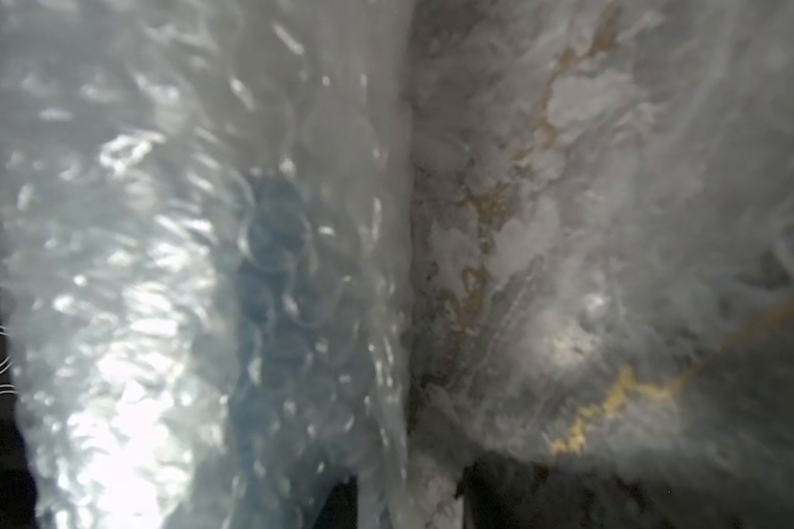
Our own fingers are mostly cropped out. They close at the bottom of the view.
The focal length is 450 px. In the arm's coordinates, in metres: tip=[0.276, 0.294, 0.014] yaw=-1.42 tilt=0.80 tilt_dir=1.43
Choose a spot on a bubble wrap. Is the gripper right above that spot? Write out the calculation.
Bubble wrap: at (181, 2)
Going straight down, the gripper lands at: (446, 492)
Gap right in the image ≈ -0.013 m
Gap up in the image ≈ 0.088 m
Image right, in the arm's axes = (cos(yaw), sin(yaw)) = (cos(-1.42), sin(-1.42)) = (0.150, -0.989)
Image up, in the arm's axes = (-sin(yaw), cos(yaw)) = (0.989, 0.150)
Move = gap right × image right + gap up × image up = -0.013 × (0.150, -0.989) + 0.088 × (0.989, 0.150) = (0.085, 0.026) m
Target = tip + move = (0.276, 0.294) + (0.085, 0.026) = (0.361, 0.320) m
Distance to move = √(0.085² + 0.026²) = 0.089 m
Lined up (within 0.02 m)? 0.089 ≥ 0.02, so no
